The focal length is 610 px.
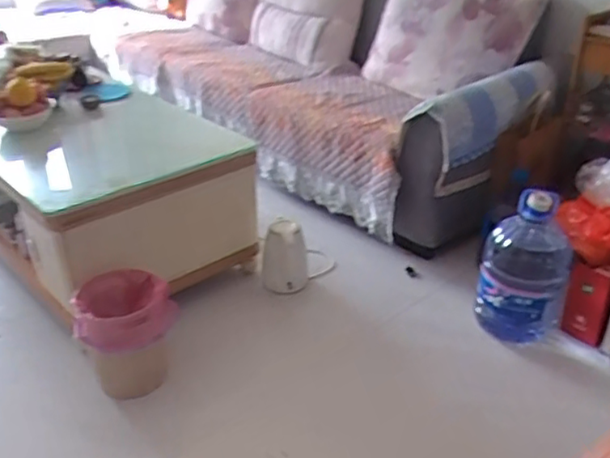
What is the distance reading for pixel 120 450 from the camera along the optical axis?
1.505 m

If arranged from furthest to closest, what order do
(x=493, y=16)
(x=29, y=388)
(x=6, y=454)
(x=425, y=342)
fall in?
(x=493, y=16) → (x=425, y=342) → (x=29, y=388) → (x=6, y=454)

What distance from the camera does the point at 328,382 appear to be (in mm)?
1797

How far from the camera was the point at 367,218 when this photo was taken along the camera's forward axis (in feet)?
7.682

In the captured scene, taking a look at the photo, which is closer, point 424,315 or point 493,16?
point 424,315

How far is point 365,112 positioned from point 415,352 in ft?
3.381

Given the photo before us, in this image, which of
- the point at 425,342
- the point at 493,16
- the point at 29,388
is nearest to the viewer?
the point at 29,388

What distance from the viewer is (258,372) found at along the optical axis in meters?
1.785

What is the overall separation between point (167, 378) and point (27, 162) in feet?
3.614

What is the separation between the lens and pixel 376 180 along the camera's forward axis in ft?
7.400

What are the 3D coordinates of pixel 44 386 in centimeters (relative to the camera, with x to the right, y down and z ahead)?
(-72.3, 43.6, 170.3)

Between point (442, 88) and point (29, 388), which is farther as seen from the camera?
point (442, 88)

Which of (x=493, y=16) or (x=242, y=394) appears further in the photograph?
(x=493, y=16)

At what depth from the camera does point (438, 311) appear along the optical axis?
2088mm

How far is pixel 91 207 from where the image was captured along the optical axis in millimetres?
1644

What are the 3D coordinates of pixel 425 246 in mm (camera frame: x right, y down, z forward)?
(439, 63, 2232)

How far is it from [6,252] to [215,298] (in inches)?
33.40

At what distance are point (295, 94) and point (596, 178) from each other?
1294 mm

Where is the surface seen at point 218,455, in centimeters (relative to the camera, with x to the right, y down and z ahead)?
(-21.3, 56.0, 152.1)

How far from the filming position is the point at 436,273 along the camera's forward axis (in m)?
2.258

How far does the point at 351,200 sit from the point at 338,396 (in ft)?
2.917

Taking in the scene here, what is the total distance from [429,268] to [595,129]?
885 millimetres

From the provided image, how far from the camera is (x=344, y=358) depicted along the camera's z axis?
188.6 cm
